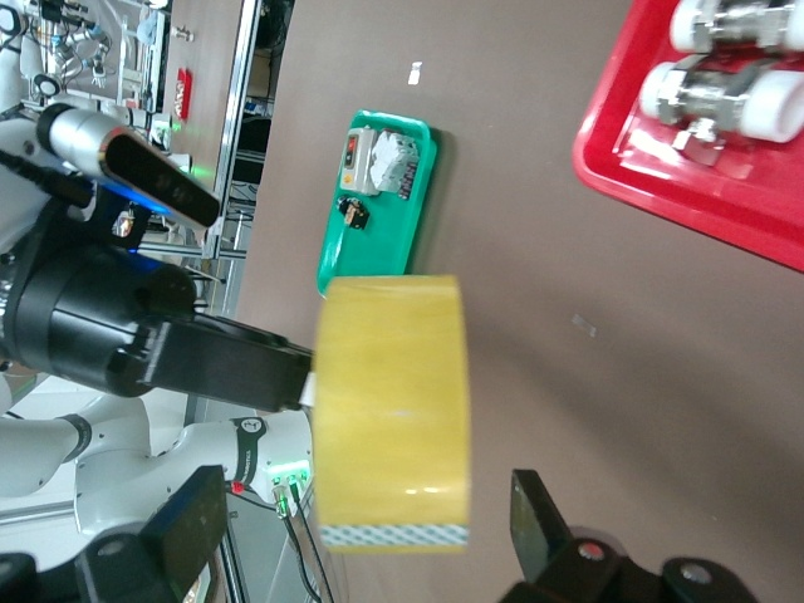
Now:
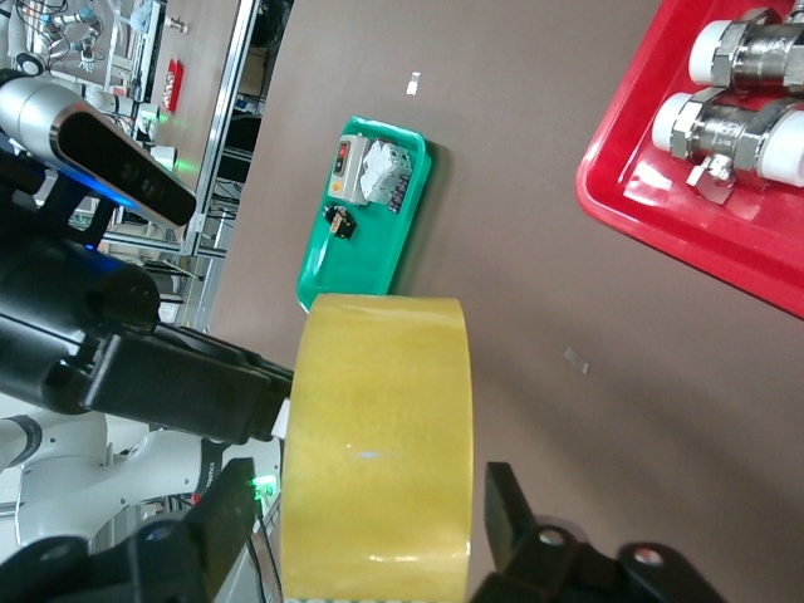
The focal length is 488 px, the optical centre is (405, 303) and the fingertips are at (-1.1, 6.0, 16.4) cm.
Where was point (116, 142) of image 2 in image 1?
[151, 158]
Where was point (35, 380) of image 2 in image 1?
[99, 366]
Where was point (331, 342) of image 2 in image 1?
[345, 317]
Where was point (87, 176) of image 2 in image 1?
[127, 189]
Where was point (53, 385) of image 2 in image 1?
[114, 370]
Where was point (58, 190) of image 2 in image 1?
[102, 203]
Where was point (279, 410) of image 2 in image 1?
[305, 381]
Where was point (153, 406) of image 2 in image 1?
[200, 381]
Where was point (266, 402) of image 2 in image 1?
[294, 375]
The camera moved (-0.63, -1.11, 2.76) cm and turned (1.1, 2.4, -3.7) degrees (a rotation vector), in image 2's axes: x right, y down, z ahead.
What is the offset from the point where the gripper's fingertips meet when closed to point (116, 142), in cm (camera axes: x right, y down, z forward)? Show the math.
Match in image 1: (151, 158)
Lens distortion: small
With the camera's turn undone = (151, 158) rotated by (-1.1, -2.4, 3.7) degrees = (136, 148)
Shift in x = 136 − 116 = 20 px
Pixels from centre = 136 − 405 = -269 px
Depth = (focal length × move right − pixels from centre × move ahead) / shift = (488 × (-0.63) − (-269) × 2.76) / 20 = (-307.44 − (-742.44)) / 20 = 435 / 20 = 21.8 cm
Right of the camera ≈ -13.1 cm
Down from the camera ≈ -7.3 cm
Offset = (right, down, depth) − fingertips = (-13.1, -7.3, 21.8) − (-1.1, 6.0, 16.4) = (-12.0, -13.3, 5.4) cm
If I closed now, would that point be between the fingertips? no
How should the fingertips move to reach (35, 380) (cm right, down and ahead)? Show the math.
Match in image 1: (99, 366)
Lens distortion: small
With the camera's turn undone = (99, 366) rotated by (-1.1, -2.4, 3.7) degrees = (65, 356)
Shift in x = 65 − 35 = 30 px
Pixels from centre = 65 − 405 = -340 px
Depth = (focal length × move right − pixels from centre × move ahead) / shift = (488 × (-0.63) − (-340) × 2.76) / 30 = (-307.44 − (-938.4)) / 30 = 630.96 / 30 = 21.0 cm
Right of the camera ≈ -16.1 cm
Down from the camera ≈ 3.3 cm
Offset = (right, down, depth) − fingertips = (-16.1, 3.3, 21.0) − (-1.1, 6.0, 16.4) = (-15.0, -2.7, 4.6) cm
If I closed now, would that point be between the fingertips? no
